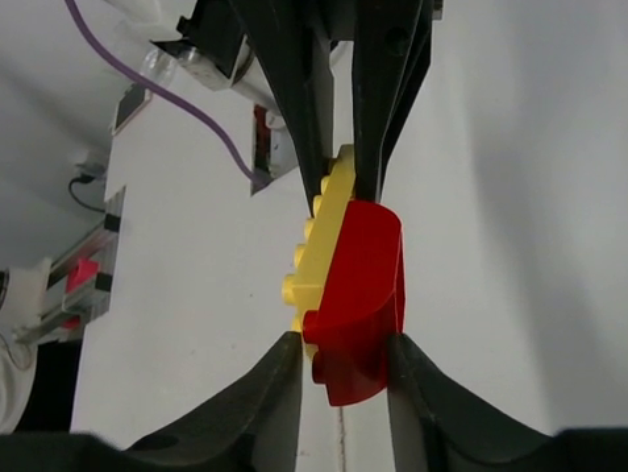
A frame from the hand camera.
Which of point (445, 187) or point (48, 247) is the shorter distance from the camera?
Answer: point (445, 187)
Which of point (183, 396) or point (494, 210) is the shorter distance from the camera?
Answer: point (494, 210)
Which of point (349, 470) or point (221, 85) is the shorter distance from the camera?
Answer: point (349, 470)
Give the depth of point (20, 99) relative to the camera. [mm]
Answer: 1163
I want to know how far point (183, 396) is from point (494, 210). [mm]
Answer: 416
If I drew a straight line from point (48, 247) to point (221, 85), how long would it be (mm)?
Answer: 1346
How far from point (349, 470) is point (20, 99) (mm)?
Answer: 1115
